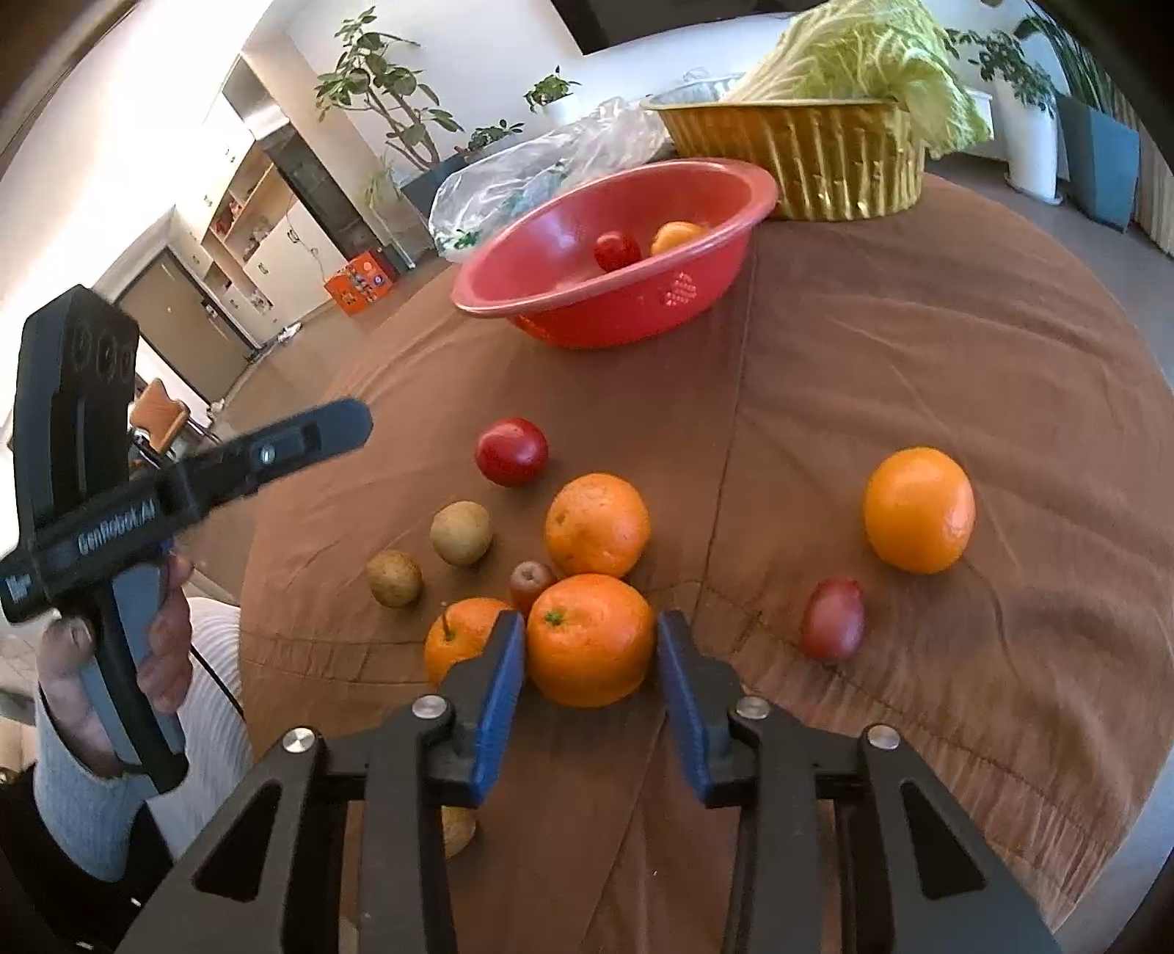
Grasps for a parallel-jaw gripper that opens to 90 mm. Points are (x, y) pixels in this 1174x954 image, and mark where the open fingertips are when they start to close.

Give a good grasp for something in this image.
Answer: [[478, 479], [568, 459]]

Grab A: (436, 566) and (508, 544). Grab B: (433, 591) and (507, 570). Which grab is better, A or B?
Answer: A

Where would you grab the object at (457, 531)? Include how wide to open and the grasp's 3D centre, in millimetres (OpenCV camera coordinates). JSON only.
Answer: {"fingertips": [[467, 492], [468, 608]], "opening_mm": 61, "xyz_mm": [-51, 15, 185]}

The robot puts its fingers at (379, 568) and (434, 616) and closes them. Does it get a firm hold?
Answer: Yes

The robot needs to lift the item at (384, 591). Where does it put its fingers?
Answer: [[404, 545], [406, 636]]

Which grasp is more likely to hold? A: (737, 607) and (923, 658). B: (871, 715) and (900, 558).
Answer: A

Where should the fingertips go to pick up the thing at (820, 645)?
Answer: [[770, 605], [895, 647]]

